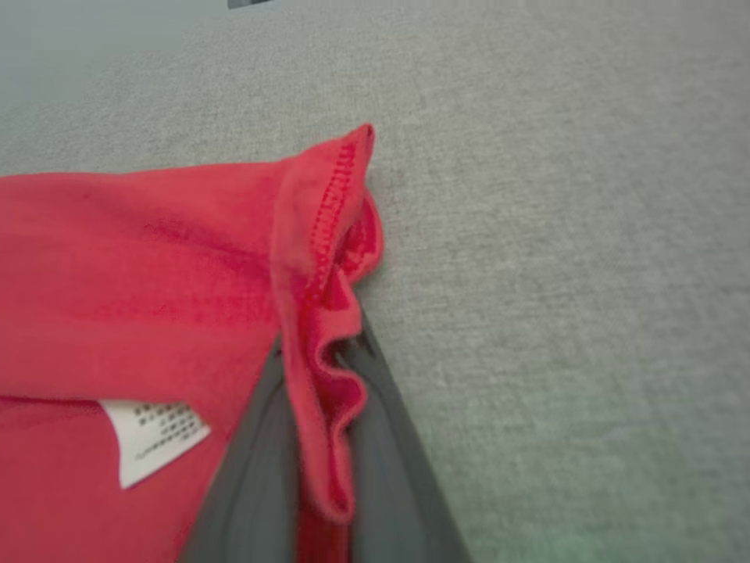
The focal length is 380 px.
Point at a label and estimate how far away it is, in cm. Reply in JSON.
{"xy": [155, 439], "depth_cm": 9.2}
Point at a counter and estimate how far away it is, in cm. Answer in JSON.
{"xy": [613, 274], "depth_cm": 9.4}
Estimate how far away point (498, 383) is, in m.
0.086
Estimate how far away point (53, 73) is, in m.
0.248
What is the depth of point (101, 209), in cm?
12.8
